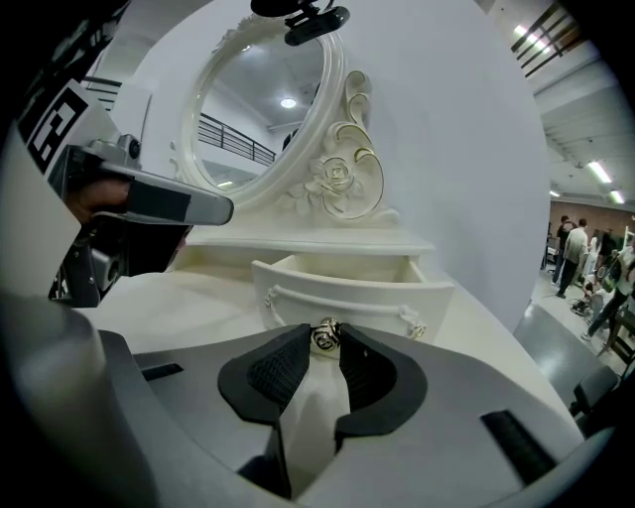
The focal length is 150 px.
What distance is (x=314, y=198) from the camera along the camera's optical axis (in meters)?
0.277

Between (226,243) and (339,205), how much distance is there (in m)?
0.202

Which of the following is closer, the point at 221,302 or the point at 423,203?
the point at 221,302

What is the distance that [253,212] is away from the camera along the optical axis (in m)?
0.317

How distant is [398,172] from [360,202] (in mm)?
100

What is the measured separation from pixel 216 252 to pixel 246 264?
0.338 ft

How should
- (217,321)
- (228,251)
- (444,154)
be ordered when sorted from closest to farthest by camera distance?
(217,321)
(444,154)
(228,251)

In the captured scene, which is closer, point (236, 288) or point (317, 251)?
point (317, 251)

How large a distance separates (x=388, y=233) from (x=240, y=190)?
313 mm

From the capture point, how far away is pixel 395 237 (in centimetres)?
18.5

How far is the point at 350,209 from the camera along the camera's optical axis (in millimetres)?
261

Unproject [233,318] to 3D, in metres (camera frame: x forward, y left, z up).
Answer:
(0.185, 0.123, -0.095)

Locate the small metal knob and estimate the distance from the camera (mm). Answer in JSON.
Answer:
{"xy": [326, 334], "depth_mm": 98}

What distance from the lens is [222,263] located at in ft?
1.143

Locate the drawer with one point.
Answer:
(347, 288)

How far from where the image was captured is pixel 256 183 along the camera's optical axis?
28.2 centimetres

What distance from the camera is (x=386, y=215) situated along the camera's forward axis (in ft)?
0.811

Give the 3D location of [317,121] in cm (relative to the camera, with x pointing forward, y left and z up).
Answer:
(22.1, 0.4, 23.8)

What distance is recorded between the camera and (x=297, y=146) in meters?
0.242
